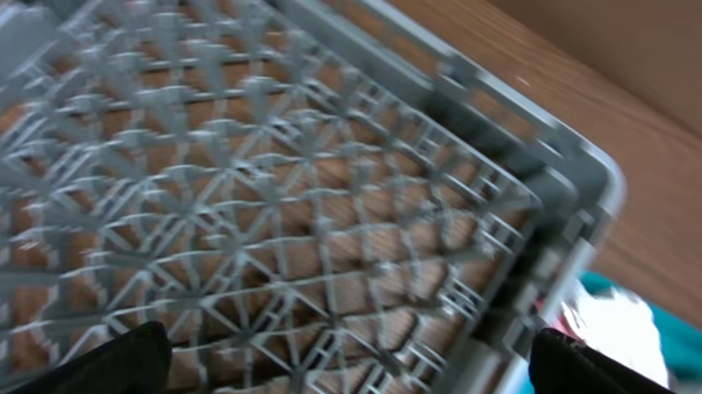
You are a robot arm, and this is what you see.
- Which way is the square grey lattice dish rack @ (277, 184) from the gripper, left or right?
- left
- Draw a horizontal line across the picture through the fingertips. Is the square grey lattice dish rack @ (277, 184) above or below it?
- above
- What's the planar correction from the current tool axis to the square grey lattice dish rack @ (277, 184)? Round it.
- 7 centimetres left and 6 centimetres down
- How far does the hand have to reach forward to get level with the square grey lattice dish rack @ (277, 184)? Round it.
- 25 centimetres
